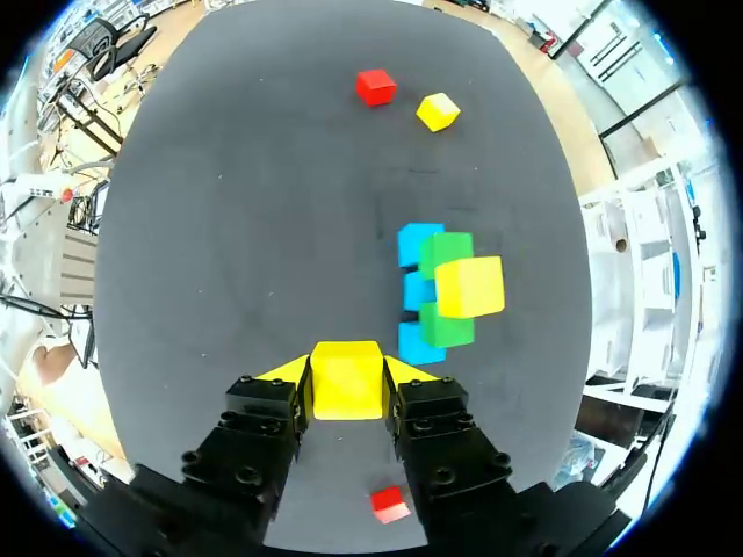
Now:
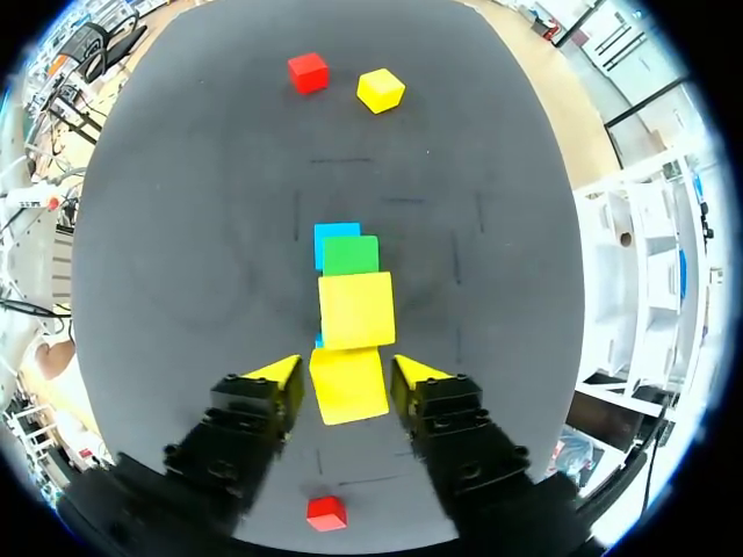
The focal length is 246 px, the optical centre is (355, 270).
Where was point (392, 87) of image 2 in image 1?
[451, 110]
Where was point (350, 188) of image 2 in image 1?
[418, 195]
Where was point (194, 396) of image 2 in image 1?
hidden
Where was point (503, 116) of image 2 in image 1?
[524, 140]
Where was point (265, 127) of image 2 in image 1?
[337, 131]
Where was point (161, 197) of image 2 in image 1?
[225, 187]
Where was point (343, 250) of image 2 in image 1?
[444, 242]
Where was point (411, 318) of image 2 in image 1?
hidden
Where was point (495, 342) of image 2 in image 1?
[525, 328]
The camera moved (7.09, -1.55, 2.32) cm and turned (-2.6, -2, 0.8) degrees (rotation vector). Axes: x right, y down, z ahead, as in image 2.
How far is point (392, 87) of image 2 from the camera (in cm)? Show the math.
Match in image 1: (451, 110)
Lens distortion: too large to triangulate
Estimated depth ≈ 17.2 cm
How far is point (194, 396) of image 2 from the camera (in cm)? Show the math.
Match in image 1: hidden, so can't triangulate
Estimated depth ≈ 16.7 cm
